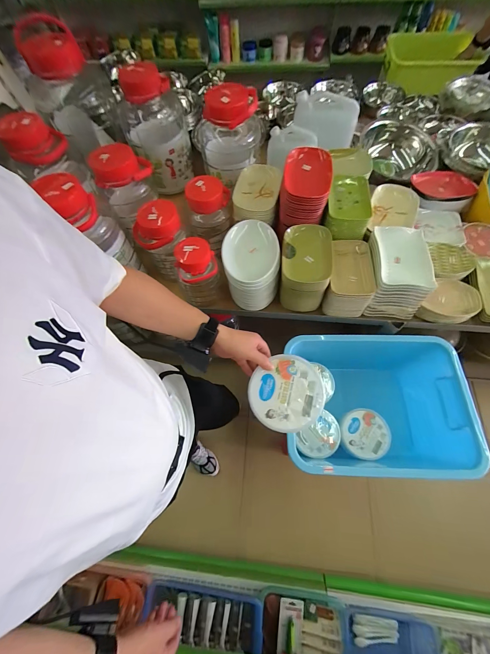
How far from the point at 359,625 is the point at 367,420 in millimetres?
761

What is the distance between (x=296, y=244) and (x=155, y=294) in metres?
0.46

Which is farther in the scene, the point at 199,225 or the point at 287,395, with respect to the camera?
the point at 199,225

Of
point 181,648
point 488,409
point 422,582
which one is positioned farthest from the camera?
point 488,409

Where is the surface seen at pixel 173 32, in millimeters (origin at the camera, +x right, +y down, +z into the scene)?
(-484, -1981, 1733)

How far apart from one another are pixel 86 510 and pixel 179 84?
5.410ft

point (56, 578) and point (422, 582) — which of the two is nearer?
point (56, 578)

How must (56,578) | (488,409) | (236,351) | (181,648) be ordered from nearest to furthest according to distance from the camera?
(56,578)
(236,351)
(181,648)
(488,409)

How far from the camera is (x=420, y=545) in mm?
1160

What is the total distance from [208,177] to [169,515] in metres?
1.37

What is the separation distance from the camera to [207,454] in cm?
125.7

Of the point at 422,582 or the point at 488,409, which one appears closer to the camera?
the point at 422,582

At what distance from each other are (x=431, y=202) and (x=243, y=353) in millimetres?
845

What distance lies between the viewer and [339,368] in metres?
0.99

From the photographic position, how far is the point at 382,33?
1.70 meters

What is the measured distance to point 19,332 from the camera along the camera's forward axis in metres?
0.20

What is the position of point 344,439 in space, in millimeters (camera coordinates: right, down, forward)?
(304, 345, 788)

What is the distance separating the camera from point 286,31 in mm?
1674

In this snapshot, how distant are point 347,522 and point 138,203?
5.536 ft

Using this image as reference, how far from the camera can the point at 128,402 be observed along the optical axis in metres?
0.31

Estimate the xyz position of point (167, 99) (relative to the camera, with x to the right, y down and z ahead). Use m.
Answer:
(-0.267, -0.786, 0.888)

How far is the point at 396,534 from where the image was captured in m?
1.22

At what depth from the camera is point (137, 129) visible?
892 millimetres
